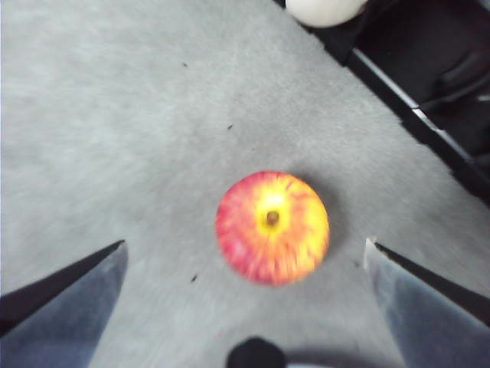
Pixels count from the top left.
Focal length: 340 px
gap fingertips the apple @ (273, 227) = 68 mm
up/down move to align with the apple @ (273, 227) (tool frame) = down: 24 mm
